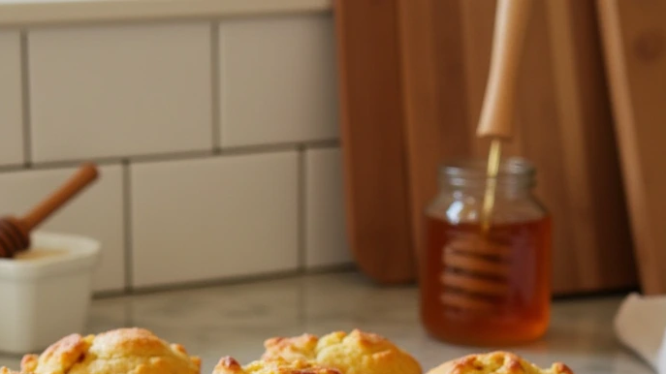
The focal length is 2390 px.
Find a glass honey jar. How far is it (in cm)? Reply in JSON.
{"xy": [486, 258], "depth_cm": 119.9}
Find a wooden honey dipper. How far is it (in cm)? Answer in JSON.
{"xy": [24, 226], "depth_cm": 118.2}
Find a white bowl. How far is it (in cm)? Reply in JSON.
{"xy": [14, 293], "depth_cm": 115.0}
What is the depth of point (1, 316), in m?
1.159
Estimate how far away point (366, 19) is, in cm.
130.8
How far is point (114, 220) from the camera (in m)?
1.299
